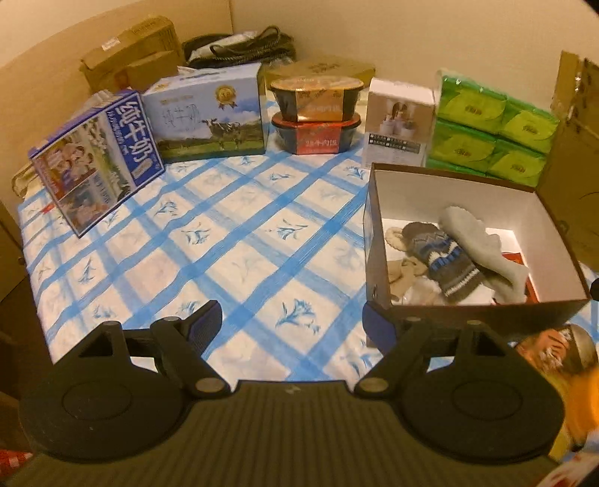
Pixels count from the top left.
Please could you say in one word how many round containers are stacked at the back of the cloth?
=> Two
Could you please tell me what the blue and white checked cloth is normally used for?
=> Covering and protecting a surface
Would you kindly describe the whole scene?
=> A black gripper reaches over a surface covered with a blue and white checked cloth. An open box with socks in it sits on the right, and cartons, food containers and green packages are arranged along the back. The middle of the cloth is mostly clear.
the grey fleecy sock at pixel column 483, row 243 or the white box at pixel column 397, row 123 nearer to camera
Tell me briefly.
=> The grey fleecy sock is closest.
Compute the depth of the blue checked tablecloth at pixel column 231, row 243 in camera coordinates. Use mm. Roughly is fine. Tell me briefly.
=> Its depth is about 472 millimetres.
